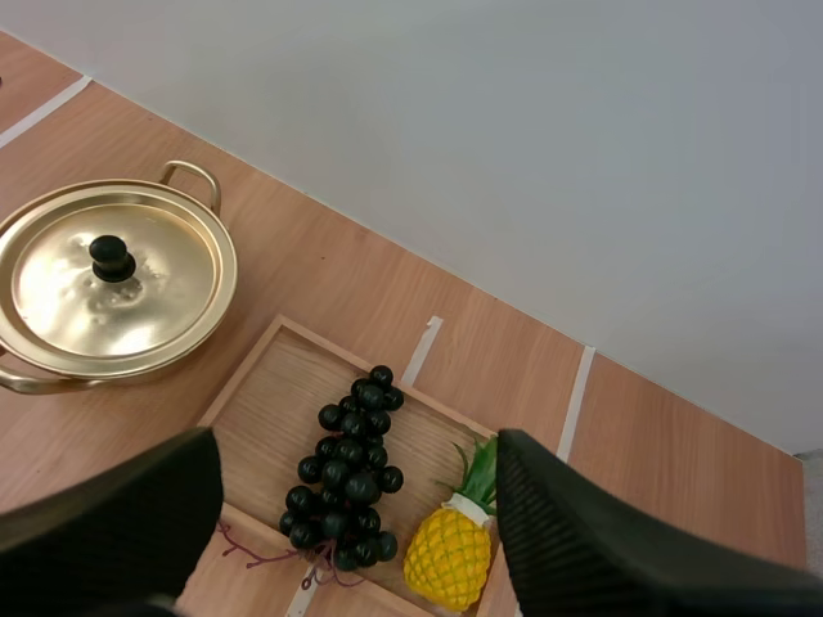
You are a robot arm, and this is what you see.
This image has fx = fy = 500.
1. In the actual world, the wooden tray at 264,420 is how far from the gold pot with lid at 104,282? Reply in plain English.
The gold pot with lid at 104,282 lies at a distance from the wooden tray at 264,420 of about 15.8 cm.
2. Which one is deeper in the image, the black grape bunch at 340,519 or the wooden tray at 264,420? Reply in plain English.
Given the wooden tray at 264,420 and the black grape bunch at 340,519, the farther one from the lens is the wooden tray.
